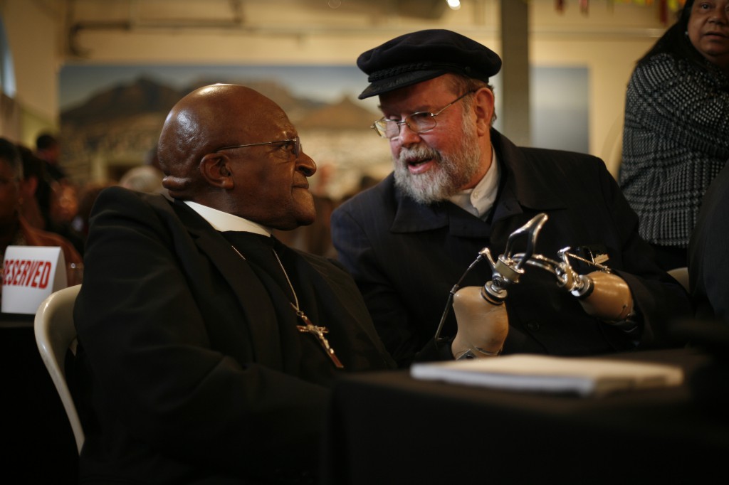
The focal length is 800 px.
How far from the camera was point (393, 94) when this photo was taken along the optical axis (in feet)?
8.23

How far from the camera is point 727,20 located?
105 inches

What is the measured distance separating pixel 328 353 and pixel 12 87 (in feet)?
29.5

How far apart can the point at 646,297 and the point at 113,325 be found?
1386 mm

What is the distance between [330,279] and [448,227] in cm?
50

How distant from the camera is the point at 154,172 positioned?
6211mm

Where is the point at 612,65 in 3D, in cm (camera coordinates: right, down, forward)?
(384, -275, 1239)

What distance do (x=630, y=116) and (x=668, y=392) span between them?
2.10m

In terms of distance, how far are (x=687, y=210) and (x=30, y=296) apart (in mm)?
2104

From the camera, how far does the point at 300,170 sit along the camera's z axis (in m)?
2.09

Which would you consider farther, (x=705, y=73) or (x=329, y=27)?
(x=329, y=27)

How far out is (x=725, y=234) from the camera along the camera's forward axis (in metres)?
1.73

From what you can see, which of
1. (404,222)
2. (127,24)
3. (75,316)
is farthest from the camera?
(127,24)

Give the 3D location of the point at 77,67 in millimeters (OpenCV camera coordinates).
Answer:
(-4226, -2581, 11773)

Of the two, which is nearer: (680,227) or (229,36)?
(680,227)

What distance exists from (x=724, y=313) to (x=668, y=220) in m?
1.05

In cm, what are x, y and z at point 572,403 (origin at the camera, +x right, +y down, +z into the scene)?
(23, 18, 89)

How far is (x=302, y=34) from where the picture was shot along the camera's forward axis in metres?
12.1

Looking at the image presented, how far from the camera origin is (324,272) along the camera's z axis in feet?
7.16

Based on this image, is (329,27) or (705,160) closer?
(705,160)

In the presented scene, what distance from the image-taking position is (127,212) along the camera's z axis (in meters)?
1.70

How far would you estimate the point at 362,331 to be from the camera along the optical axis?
2.03 metres

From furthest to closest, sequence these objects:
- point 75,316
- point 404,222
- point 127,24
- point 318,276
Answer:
1. point 127,24
2. point 404,222
3. point 318,276
4. point 75,316
